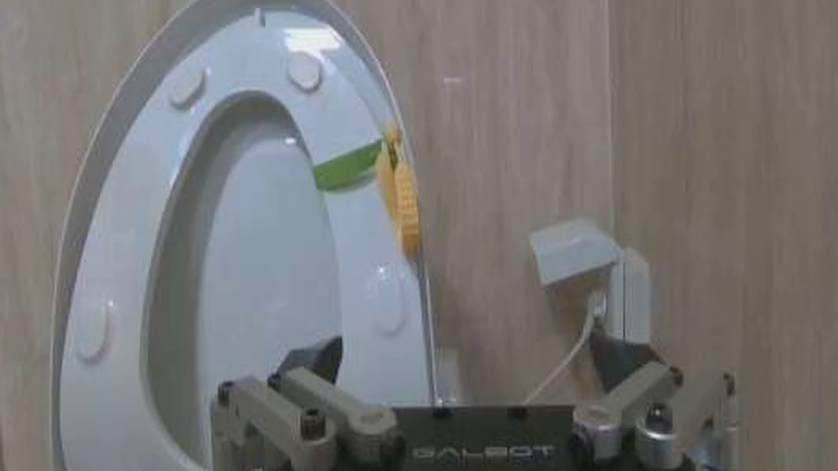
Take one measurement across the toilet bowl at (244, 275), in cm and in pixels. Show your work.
True size ≈ 37.9 cm
Edges: (60, 266), (427, 285)
Size in pixels = sqrt((427 - 60)^2 + (285 - 266)^2) = 367 px
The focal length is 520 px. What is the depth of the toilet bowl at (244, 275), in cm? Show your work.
Distance = focal length * true size / size in pixels = 520 * 37.9 / 367 = 53.7 cm
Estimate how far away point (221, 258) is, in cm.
57.7
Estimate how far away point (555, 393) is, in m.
0.854
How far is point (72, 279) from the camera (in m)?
0.526
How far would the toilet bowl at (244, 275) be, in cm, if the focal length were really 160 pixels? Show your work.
Distance = focal length * true size / size in pixels = 160 * 37.9 / 367 = 16.5 cm
